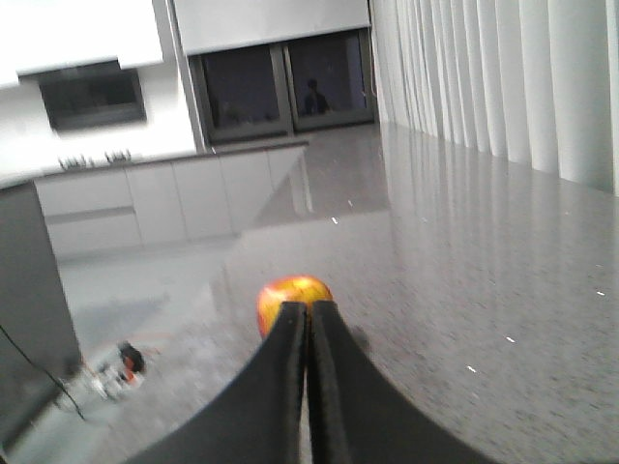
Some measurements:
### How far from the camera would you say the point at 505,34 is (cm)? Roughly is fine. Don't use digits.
one hundred twenty-three centimetres

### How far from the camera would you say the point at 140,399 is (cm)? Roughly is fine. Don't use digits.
forty centimetres

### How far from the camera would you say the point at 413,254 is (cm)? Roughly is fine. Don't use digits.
sixty-six centimetres

